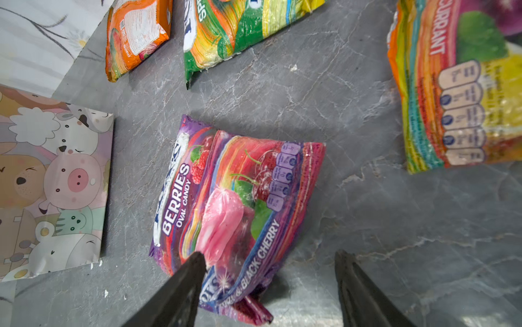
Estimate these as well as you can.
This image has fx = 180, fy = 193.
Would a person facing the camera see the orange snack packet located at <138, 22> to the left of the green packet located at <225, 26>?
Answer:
no
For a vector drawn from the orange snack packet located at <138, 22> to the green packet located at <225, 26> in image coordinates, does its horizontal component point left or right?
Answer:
right
